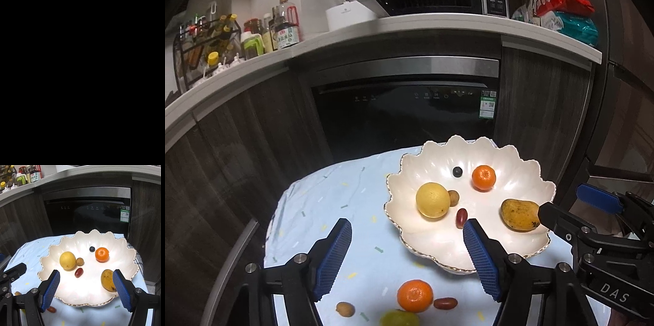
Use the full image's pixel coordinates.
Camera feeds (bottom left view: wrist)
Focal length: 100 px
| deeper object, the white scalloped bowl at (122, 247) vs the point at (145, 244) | the point at (145, 244) |
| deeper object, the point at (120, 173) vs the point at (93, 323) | the point at (120, 173) |
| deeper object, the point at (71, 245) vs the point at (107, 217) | the point at (107, 217) |
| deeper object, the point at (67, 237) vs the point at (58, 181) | the point at (58, 181) |
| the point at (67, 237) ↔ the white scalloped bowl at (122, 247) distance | 20.4 centimeters |
